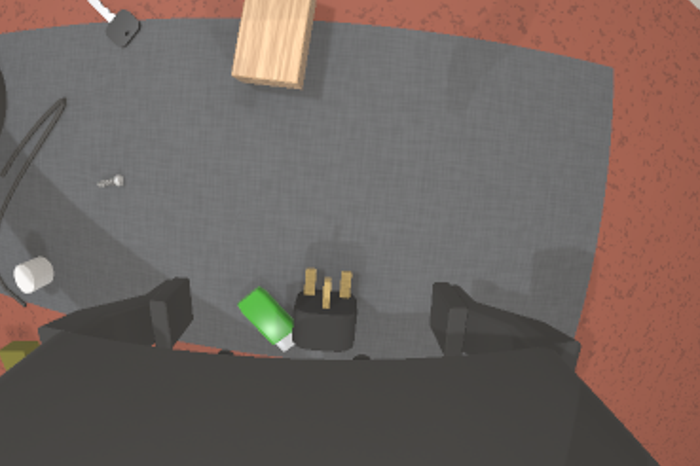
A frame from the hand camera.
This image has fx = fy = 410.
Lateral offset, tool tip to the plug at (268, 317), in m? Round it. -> Left: 0.03m.
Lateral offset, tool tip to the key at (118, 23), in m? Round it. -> Left: 0.14m.
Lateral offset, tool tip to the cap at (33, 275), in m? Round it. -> Left: 0.21m.
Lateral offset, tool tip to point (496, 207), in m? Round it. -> Right: 0.12m.
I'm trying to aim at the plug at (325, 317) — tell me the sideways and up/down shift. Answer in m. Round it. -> Right: 0.01m, down: 0.03m.
